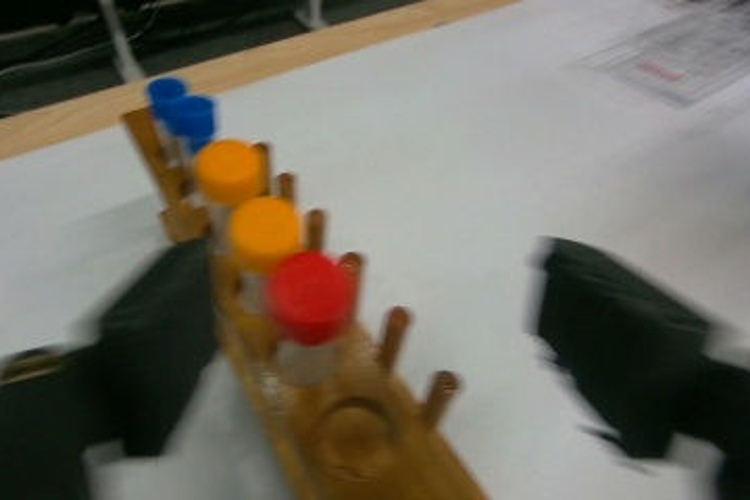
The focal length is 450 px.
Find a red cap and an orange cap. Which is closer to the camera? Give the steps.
Red cap: pixel (321, 317), depth: about 11.9 cm
Orange cap: pixel (230, 161), depth: about 14.6 cm
Compare the depths: 11.9 < 14.6
Answer: red cap
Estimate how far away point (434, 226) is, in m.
0.300
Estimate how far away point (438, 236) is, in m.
0.295
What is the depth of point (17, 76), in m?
1.581
